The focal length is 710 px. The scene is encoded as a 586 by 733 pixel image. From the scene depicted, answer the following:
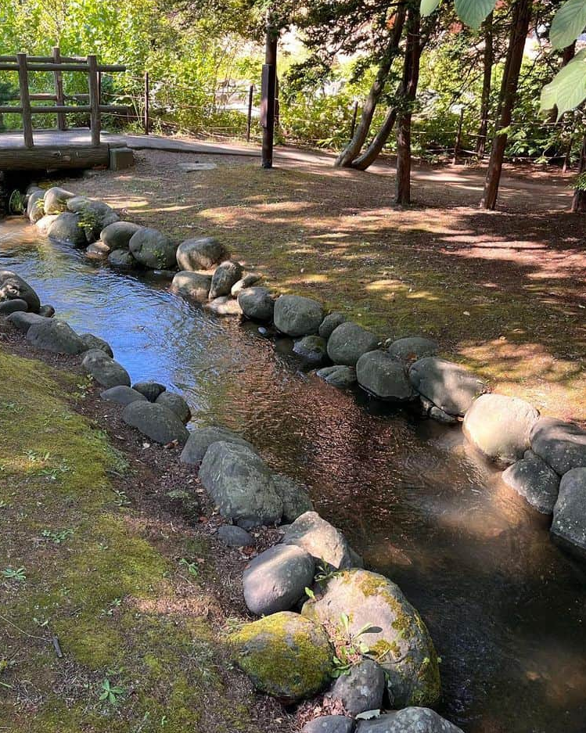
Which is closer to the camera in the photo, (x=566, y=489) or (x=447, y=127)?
(x=566, y=489)

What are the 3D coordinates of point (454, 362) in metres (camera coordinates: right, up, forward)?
(1.54, 0.03, 6.79)

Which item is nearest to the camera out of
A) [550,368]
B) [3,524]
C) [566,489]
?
[3,524]

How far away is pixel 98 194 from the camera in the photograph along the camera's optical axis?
12108 millimetres

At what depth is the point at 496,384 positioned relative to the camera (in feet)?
21.0

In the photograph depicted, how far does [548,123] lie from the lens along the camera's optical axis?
9577mm

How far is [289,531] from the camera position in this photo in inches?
161

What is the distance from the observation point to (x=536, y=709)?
351 cm

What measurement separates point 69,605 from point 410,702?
1644mm

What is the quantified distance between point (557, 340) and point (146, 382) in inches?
156

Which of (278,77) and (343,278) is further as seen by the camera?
(278,77)

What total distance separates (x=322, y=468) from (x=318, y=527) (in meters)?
1.53

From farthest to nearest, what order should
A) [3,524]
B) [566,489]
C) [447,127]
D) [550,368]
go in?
[447,127] > [550,368] > [566,489] > [3,524]

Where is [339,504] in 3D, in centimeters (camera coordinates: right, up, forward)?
(33, -100, 507)

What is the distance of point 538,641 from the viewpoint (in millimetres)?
4003

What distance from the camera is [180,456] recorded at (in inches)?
189

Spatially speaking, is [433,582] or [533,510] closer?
[433,582]

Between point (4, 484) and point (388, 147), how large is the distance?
52.2 ft

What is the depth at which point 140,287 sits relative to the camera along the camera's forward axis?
30.4ft

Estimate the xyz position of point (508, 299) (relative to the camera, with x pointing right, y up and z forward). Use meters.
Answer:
(2.38, 0.74, 7.99)

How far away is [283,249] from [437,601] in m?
6.44

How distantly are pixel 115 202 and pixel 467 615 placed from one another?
31.3 feet

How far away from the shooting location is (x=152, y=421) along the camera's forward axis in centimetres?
504
